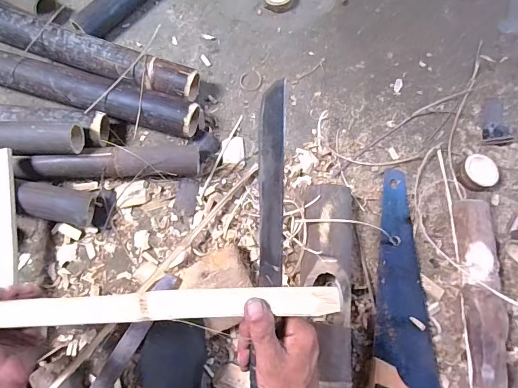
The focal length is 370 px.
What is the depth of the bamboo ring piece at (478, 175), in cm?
66.2
